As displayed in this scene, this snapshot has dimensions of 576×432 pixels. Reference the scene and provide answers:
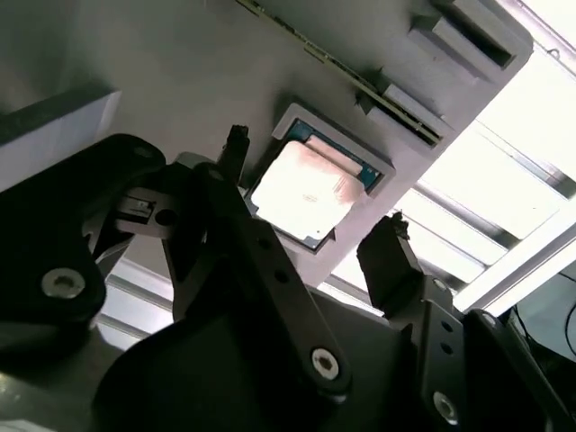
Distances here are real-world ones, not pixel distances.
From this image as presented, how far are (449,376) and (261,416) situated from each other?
4.1cm

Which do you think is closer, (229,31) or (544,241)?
(229,31)

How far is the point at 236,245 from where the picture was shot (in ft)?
0.275

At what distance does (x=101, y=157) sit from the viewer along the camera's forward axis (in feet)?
0.297

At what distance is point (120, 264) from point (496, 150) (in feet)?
0.736

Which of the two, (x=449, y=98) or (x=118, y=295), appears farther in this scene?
(x=118, y=295)

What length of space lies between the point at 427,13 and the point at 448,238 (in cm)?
12.0

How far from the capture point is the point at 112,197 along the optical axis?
84mm

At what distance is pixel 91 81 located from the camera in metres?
0.161

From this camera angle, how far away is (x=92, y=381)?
0.182 feet

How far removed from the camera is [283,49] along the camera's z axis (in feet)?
0.492

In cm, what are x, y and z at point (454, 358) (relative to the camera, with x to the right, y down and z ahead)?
(3.8, 3.3, 8.0)

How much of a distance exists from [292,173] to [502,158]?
0.351 feet

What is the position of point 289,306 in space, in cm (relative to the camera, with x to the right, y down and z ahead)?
(0.1, 1.8, 7.1)

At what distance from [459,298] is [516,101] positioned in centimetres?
12.4

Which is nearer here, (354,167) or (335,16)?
(335,16)

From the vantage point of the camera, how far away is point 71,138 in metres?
0.145

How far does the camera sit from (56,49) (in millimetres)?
154

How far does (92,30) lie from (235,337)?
14.9cm

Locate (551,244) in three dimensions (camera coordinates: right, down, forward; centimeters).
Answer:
(15.2, 1.7, 20.3)

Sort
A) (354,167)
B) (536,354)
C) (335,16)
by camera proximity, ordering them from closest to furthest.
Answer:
(335,16) → (354,167) → (536,354)

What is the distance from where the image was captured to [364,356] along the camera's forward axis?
0.248ft

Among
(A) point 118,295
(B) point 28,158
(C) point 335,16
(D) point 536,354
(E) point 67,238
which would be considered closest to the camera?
(E) point 67,238
